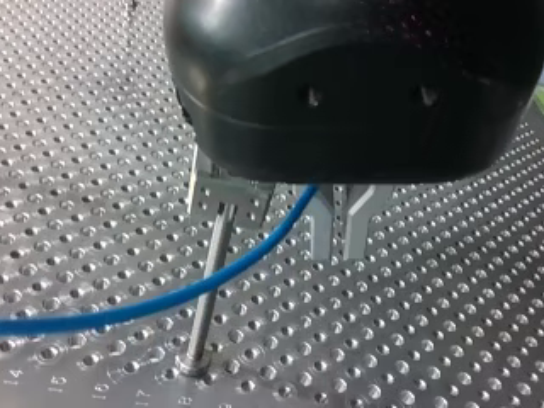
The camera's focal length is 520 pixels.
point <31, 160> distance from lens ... 37.8 cm
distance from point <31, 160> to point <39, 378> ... 18.1 cm
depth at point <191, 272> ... 32.4 cm
